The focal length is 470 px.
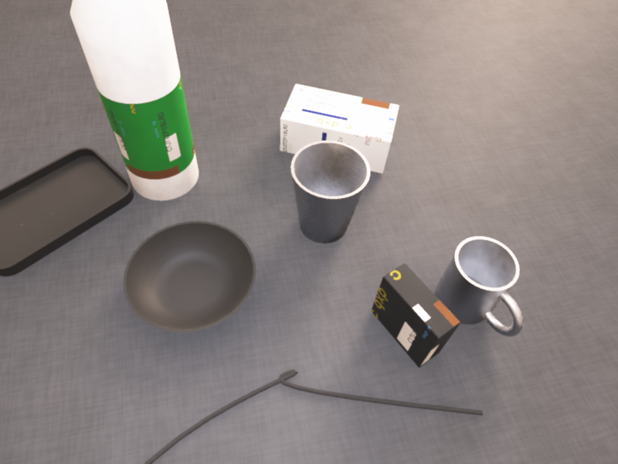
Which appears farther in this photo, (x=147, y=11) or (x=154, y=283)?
(x=154, y=283)

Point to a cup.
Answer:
(327,179)

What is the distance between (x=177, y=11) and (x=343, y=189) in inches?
21.29

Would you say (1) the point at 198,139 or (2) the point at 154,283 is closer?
(2) the point at 154,283

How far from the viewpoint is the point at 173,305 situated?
52.3 centimetres

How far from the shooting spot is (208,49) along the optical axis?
813 mm

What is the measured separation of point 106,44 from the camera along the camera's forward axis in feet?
1.43

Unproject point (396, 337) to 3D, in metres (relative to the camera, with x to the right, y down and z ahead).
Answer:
(0.094, 0.114, 0.512)

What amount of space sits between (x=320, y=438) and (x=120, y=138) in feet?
1.26

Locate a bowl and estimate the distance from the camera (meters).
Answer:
(189,277), 0.545 meters

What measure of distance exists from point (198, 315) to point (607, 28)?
0.95m

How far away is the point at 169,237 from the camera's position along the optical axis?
553mm

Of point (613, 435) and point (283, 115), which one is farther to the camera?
point (283, 115)

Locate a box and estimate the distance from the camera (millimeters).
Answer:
[338, 123], 631 millimeters

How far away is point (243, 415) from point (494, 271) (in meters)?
0.31

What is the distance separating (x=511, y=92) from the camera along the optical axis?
2.592 feet

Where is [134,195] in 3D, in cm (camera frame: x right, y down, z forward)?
(-22.7, -4.8, 61.6)

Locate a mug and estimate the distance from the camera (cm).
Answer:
[485,271], 54.5 cm

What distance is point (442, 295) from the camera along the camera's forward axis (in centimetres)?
53.1

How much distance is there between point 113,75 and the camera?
462 mm

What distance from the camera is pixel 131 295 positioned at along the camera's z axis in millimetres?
501
